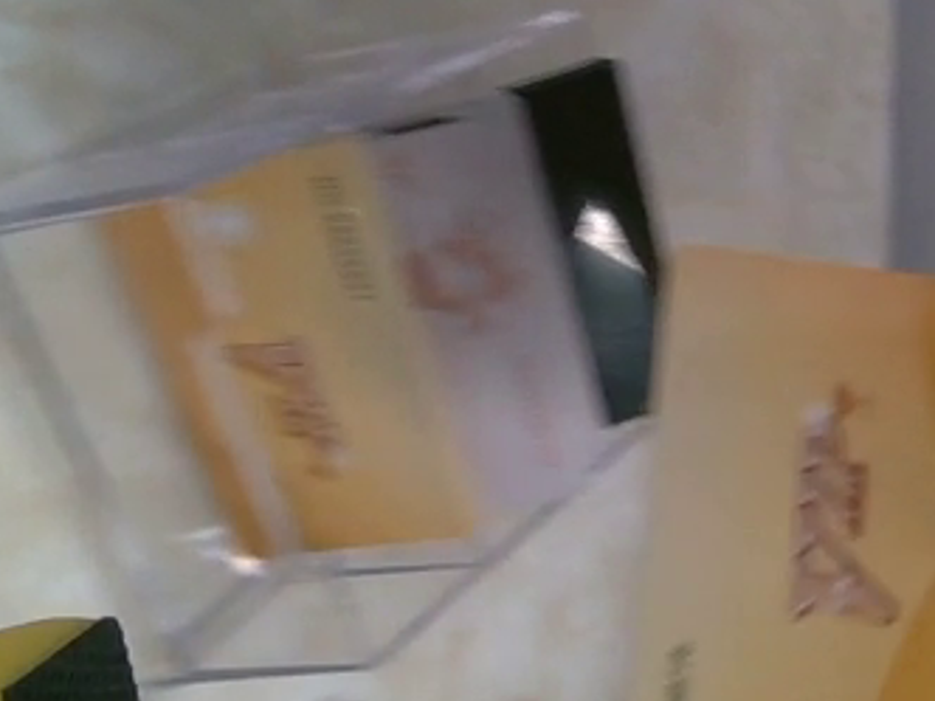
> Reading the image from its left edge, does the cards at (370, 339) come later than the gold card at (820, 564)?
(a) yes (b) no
(b) no
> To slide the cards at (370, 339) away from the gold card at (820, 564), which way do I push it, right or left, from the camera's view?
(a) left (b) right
(a) left
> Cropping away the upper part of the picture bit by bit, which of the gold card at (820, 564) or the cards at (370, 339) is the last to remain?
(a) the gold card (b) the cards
(a) the gold card
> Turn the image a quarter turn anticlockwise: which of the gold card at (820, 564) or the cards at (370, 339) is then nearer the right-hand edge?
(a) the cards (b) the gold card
(b) the gold card
